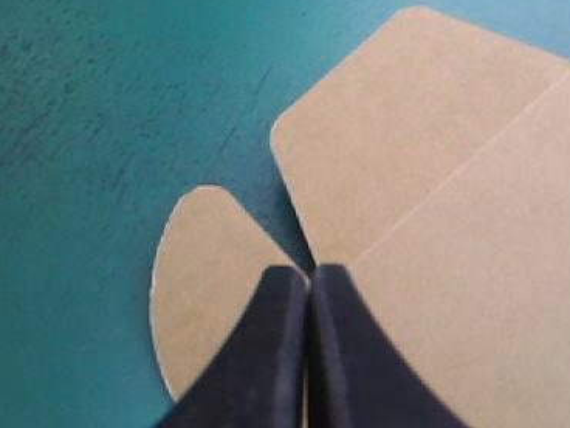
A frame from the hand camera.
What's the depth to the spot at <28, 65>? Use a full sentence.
Looking through the camera, the spot at <28, 65> is about 518 millimetres away.

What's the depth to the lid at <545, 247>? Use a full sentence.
Looking through the camera, the lid at <545, 247> is about 380 millimetres away.

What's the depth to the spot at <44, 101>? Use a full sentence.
Looking through the camera, the spot at <44, 101> is about 506 millimetres away.

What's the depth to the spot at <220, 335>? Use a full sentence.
Looking through the camera, the spot at <220, 335> is about 425 millimetres away.

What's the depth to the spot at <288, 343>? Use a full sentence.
Looking through the camera, the spot at <288, 343> is about 96 millimetres away.

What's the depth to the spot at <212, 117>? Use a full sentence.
Looking through the camera, the spot at <212, 117> is about 498 millimetres away.

